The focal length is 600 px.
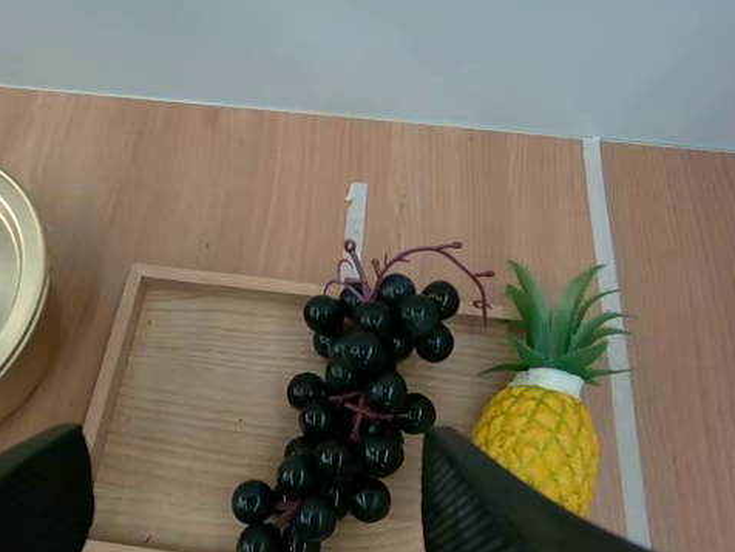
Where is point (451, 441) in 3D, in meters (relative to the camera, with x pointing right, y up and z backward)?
(0.015, -0.029, -0.108)

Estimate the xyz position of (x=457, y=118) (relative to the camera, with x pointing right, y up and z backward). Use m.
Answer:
(0.064, 0.113, -0.440)

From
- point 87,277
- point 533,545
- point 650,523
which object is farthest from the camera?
point 87,277

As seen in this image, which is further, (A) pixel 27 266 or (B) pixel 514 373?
(B) pixel 514 373

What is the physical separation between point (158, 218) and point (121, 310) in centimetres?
8.1

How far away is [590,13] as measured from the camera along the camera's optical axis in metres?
0.355

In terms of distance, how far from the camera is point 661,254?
0.406 metres

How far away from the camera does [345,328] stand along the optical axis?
12.81 inches

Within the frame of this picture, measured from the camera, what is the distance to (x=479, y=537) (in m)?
0.085

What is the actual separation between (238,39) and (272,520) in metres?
0.292

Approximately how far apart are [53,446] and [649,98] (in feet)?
1.379

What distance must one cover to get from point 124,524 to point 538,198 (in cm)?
32.5

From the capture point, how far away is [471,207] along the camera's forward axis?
1.355 ft

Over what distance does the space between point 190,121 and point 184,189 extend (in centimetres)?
6.0

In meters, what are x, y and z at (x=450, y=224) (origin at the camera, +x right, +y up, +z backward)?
(0.054, 0.034, -0.406)

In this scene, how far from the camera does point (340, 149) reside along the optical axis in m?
0.429

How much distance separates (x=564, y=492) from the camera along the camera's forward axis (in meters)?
0.272

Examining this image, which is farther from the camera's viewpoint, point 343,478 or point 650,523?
point 650,523

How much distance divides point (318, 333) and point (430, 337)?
61 millimetres

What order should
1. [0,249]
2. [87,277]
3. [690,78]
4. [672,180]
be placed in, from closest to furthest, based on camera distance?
[0,249]
[87,277]
[690,78]
[672,180]

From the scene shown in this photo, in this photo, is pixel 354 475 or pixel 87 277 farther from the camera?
pixel 87 277

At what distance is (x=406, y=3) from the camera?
0.356m

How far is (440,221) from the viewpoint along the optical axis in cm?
40.6
